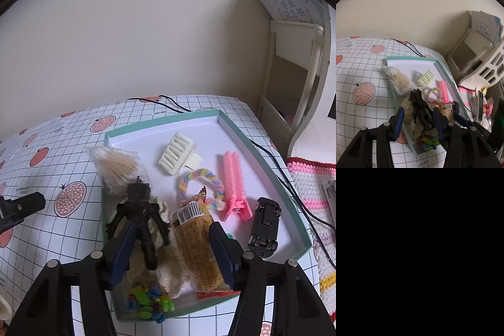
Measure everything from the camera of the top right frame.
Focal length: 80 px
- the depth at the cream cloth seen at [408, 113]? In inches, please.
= 6.3
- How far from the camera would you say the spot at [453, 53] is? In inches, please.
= 21.0
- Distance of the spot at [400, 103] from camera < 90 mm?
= Nope
